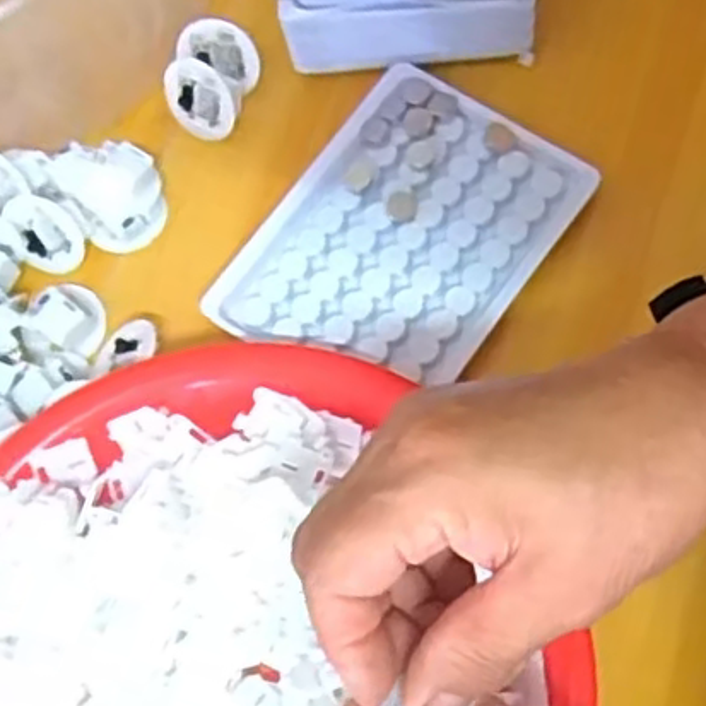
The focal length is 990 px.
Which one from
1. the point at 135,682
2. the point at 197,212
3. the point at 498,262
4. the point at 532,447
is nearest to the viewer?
the point at 532,447

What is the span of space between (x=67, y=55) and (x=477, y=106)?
0.526 ft

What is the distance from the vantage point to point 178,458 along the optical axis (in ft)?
1.193

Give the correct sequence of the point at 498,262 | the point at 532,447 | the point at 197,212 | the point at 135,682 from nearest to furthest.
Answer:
the point at 532,447
the point at 135,682
the point at 498,262
the point at 197,212

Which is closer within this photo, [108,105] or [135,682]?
[135,682]

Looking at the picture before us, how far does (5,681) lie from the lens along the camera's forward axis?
33.3 cm

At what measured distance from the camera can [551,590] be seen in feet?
0.768

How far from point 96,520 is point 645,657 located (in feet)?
0.639

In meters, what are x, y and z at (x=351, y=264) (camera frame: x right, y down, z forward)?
(0.000, -0.033, 0.387)

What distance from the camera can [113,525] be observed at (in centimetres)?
35.2

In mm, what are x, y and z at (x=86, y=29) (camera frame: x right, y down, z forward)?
(-101, -123, 407)

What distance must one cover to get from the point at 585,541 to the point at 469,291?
158 millimetres

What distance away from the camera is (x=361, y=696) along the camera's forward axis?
256mm

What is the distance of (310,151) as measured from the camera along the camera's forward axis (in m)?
0.433

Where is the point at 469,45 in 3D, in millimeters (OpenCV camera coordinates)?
(47, -121, 404)

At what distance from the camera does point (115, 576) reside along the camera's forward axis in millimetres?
345

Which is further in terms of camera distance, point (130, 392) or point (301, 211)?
point (301, 211)

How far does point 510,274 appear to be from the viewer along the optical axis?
1.226 ft

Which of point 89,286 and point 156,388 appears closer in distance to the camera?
point 156,388

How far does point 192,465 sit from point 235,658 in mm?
71

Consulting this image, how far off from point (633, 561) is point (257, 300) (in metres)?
0.197

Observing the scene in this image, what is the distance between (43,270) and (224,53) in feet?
0.374

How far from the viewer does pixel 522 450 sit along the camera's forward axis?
0.233 m
